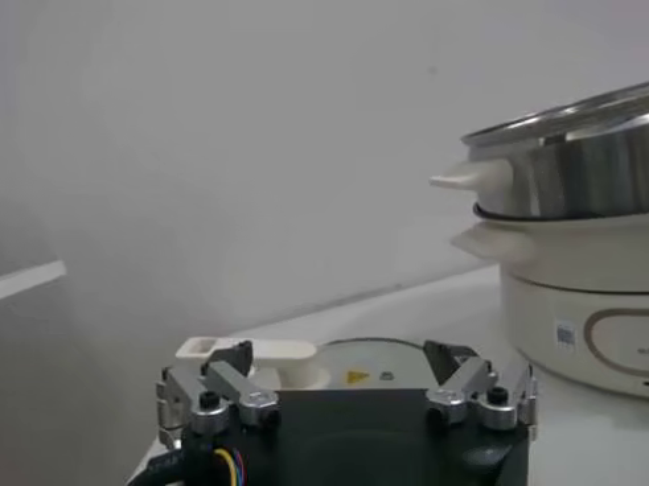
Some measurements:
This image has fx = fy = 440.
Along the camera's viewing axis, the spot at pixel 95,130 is 704 millimetres out.
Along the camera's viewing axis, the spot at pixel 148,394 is 798 millimetres out.
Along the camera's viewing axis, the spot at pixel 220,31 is 675 millimetres out.
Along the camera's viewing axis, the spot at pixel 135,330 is 773 millimetres out.
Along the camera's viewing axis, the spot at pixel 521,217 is 343 millimetres out.
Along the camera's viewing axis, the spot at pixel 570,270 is 318 millimetres out.
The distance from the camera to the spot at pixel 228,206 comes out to 729 millimetres.
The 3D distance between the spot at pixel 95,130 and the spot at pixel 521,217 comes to 660 millimetres.
